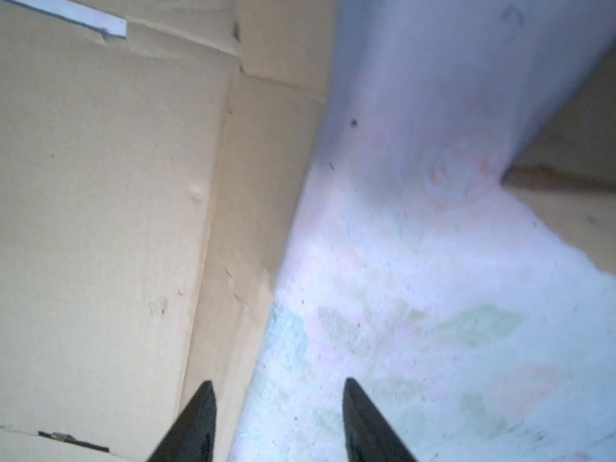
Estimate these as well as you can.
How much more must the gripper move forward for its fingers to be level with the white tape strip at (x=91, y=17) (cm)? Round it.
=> 8 centimetres.
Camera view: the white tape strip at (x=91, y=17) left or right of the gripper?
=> Left.
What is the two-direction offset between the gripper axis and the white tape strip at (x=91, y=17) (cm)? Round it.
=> Left by 8 centimetres, then up by 12 centimetres.
